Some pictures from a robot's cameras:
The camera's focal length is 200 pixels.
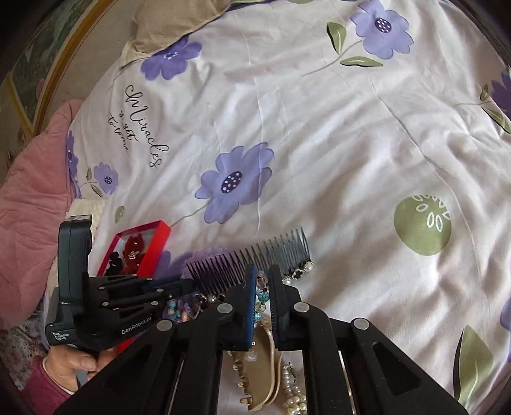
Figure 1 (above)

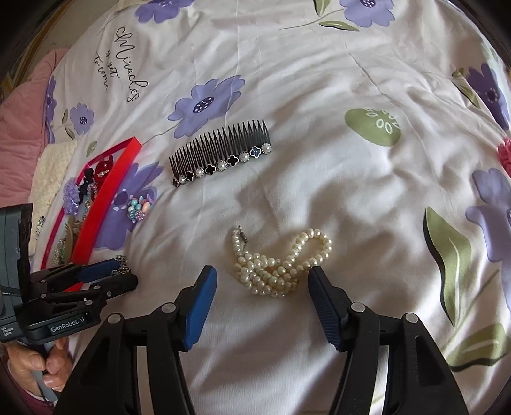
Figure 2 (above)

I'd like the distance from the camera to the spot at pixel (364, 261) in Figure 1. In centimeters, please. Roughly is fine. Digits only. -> 15
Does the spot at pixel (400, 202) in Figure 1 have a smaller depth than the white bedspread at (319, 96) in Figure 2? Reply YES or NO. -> YES
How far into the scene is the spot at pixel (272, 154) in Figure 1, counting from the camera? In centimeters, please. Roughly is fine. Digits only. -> 30
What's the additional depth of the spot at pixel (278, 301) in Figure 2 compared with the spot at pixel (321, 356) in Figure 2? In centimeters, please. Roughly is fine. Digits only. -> 3
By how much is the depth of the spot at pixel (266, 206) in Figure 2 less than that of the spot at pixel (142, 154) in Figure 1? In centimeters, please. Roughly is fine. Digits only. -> 30
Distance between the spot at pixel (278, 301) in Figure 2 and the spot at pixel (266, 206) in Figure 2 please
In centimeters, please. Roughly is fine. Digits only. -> 8
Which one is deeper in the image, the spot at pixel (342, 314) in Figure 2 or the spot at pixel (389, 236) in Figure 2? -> spot at pixel (389, 236) in Figure 2
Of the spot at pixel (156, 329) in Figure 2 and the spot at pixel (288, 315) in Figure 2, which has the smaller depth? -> spot at pixel (156, 329) in Figure 2
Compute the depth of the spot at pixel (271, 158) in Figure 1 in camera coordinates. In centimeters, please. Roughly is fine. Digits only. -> 30
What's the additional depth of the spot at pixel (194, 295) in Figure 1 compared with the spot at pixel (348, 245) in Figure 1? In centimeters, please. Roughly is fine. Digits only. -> 4
